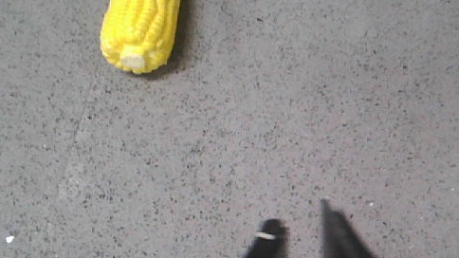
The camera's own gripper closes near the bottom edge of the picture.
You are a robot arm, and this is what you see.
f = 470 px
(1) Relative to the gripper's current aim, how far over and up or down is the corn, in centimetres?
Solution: 11.5 cm to the left / 2.2 cm up
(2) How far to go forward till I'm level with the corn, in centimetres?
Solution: about 23.2 cm
